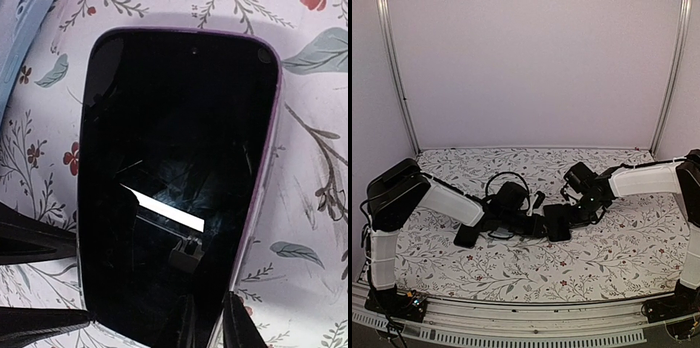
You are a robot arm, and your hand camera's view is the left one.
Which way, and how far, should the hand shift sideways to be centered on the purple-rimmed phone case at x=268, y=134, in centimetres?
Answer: right: 2.0 centimetres
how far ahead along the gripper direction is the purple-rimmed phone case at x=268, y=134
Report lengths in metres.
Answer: 0.017 metres
